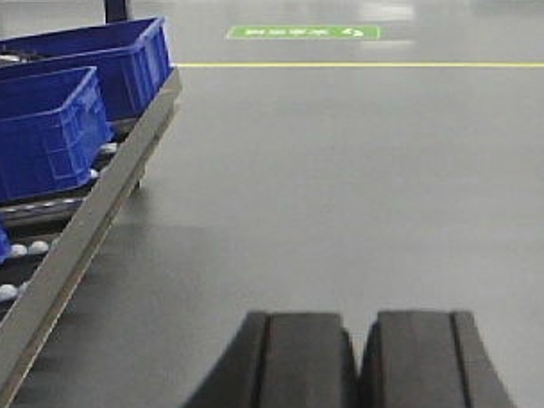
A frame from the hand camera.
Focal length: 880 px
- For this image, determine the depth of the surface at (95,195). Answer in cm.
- 160 centimeters
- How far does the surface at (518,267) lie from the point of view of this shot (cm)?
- 203 centimeters
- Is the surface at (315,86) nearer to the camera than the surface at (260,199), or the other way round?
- The surface at (260,199)
